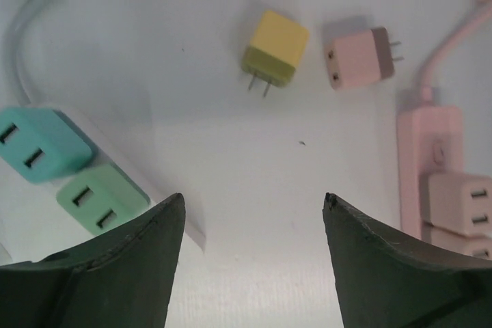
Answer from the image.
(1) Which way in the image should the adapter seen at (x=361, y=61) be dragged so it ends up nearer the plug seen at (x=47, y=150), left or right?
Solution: Left
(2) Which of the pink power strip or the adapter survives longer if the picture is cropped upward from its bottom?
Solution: The adapter
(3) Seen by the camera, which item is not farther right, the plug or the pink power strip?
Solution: The plug
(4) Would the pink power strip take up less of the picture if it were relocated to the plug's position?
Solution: No
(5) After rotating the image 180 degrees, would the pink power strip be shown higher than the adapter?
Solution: Yes
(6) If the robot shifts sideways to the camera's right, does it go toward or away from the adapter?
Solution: Toward
